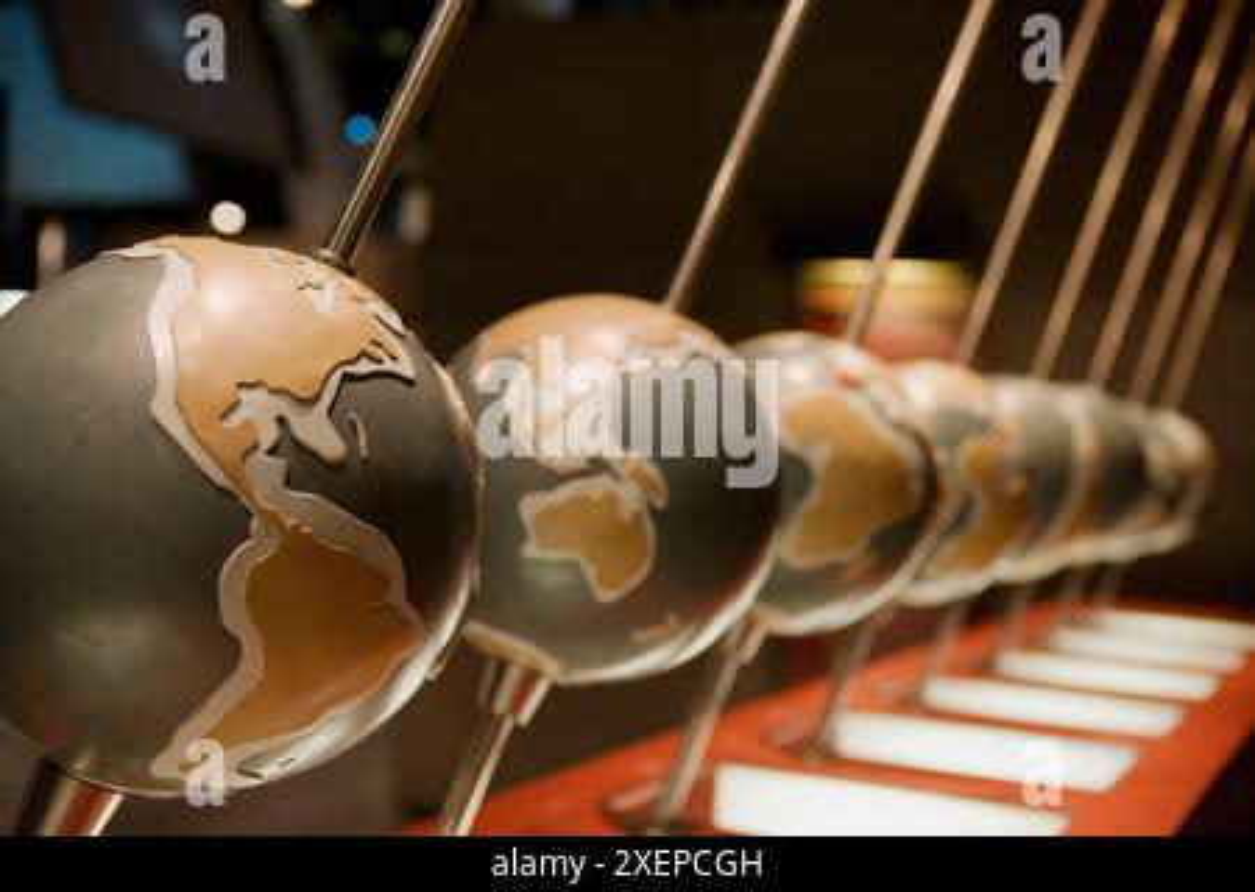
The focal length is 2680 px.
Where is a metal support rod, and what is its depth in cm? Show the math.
Location: (704, 720)
Edges: (656, 829), (748, 620)
Apparent span = sqrt((748 - 656)^2 + (829 - 620)^2) = 228 px
Real span ≈ 19.0 cm
Distance = focal length * real span / apparent span = 2680 * 19.0 / 228 = 223.3 cm
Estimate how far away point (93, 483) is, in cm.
128.5
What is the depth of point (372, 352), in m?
1.372
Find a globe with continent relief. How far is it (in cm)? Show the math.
Location: (612, 489)
Edges: (601, 296), (626, 678)
Apparent span = sqrt((626 - 601)^2 + (678 - 296)^2) = 383 px
Real span ≈ 23.6 cm
Distance = focal length * real span / apparent span = 2680 * 23.6 / 383 = 165.1 cm
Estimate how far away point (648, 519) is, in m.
1.635
